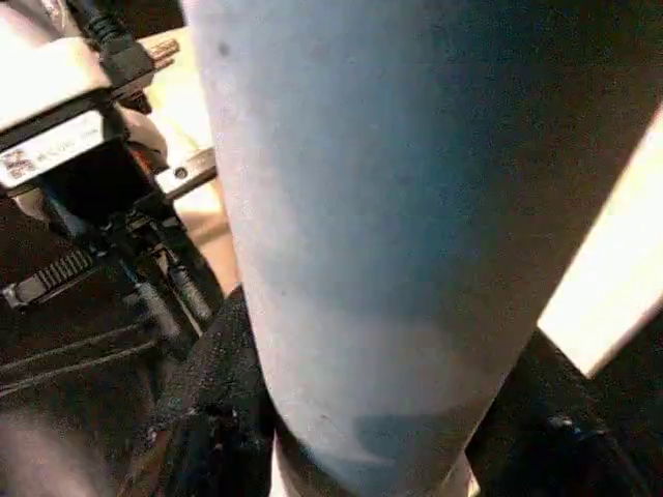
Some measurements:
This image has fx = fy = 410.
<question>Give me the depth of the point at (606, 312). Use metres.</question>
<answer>0.239 metres.</answer>
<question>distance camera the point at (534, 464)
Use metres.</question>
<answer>0.073 metres.</answer>
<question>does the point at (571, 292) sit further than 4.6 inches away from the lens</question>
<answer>Yes.</answer>
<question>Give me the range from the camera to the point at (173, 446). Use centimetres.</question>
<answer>6.5 centimetres.</answer>
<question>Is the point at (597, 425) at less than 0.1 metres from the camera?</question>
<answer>Yes.</answer>
